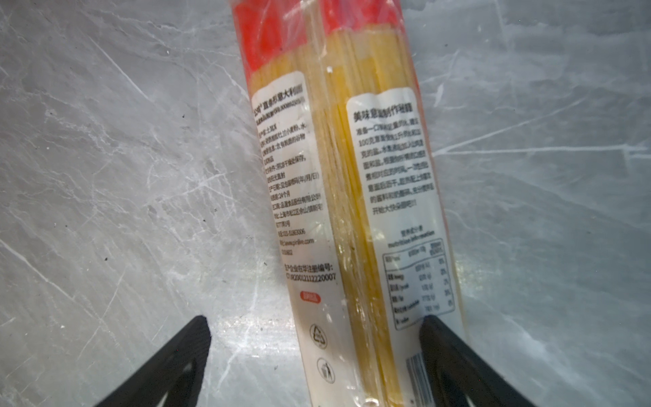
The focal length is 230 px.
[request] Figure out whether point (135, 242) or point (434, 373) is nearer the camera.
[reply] Point (434, 373)
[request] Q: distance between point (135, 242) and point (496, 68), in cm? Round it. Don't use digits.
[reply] Twenty-three centimetres
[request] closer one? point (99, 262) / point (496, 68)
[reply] Point (496, 68)
